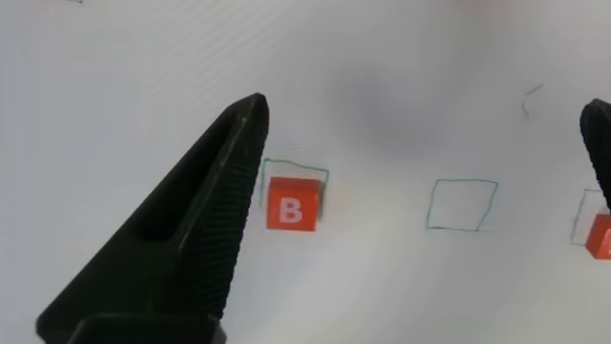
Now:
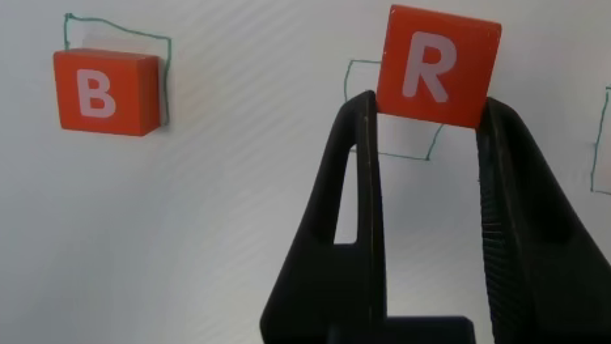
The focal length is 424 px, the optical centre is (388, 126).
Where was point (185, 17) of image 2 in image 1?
[339, 159]
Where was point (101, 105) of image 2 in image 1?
[293, 216]
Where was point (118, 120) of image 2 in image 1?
[301, 223]
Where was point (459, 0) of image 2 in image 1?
[504, 146]
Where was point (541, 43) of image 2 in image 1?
[549, 167]
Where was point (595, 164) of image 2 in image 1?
[574, 229]
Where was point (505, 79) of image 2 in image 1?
[526, 186]
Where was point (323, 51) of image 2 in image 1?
[421, 175]
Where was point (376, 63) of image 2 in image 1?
[453, 181]
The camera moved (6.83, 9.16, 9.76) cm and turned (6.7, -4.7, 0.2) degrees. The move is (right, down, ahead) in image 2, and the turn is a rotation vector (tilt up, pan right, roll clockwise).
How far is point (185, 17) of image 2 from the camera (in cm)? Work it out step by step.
Match in image 1: (339, 159)
Lens distortion: small
Corrected for the turn = (339, 159) rotated by (-6.7, 4.7, -0.2) degrees = (374, 209)
Shift in y = 209 − 17 = 192 px
Pixels from centre = 209 − 126 = 83 px
Depth = (focal length × move down − pixels from centre × move ahead) ÷ shift = (424 × 9.16 − 83 × 9.76) ÷ 192 = (3883.84 − 810.08) ÷ 192 = 3073.76 ÷ 192 = 16.0 cm
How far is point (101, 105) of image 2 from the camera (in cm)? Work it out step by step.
Match in image 1: (293, 216)
Lens distortion: small
Corrected for the turn = (293, 216) rotated by (-6.7, 4.7, -0.2) degrees = (327, 268)
Shift in x = 327 − 101 = 226 px
Pixels from centre = 327 − 388 = -61 px
Depth = (focal length × move right − pixels from centre × move ahead) ÷ shift = (424 × 6.83 − (-61) × 9.76) ÷ 226 = (2895.92 − (-595.36)) ÷ 226 = 3491.28 ÷ 226 = 15.4 cm
